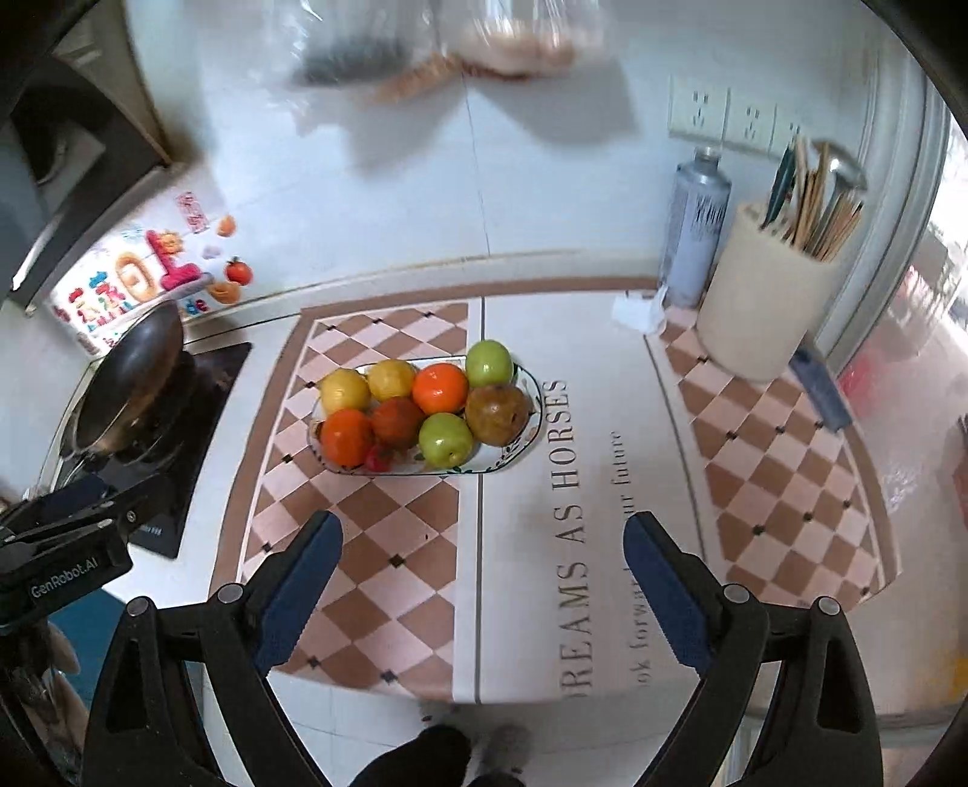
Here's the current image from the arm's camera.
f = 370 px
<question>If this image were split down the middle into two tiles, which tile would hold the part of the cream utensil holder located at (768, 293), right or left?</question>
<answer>Right</answer>
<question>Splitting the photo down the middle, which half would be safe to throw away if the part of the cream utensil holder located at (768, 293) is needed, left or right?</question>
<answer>Left</answer>
